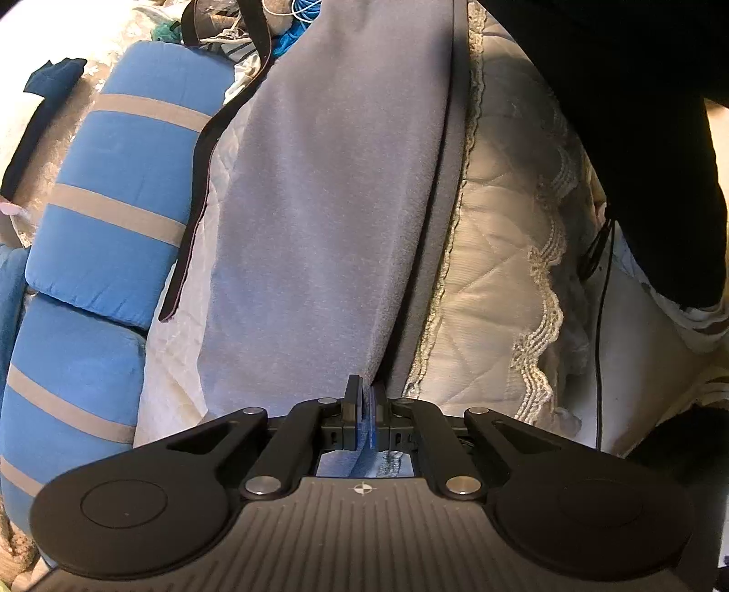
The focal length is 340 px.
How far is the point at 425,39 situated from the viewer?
185 millimetres

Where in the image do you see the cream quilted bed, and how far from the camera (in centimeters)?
(492,273), 16.3 centimeters

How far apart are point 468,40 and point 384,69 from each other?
6.9 cm

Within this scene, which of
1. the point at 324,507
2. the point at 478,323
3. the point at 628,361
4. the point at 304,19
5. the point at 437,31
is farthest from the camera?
the point at 304,19

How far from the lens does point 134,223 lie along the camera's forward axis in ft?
1.56

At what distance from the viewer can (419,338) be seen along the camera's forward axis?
0.527 feet

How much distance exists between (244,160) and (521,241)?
19.5 cm

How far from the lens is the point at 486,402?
15.9 centimetres

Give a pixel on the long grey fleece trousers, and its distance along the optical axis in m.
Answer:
[319, 205], 0.192 m

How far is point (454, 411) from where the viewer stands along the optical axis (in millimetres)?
155

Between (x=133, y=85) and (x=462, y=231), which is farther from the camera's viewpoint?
(x=133, y=85)

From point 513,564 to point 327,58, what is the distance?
31.9 cm

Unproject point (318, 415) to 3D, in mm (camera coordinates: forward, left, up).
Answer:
(90, 12, -30)

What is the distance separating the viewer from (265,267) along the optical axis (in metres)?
0.21

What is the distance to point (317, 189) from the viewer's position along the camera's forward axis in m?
0.20

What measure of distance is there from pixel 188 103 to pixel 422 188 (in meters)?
0.58

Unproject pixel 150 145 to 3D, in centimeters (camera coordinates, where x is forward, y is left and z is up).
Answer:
(47.0, 38.0, 28.9)

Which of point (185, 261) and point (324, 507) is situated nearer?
point (324, 507)

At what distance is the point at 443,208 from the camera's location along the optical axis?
0.16 metres
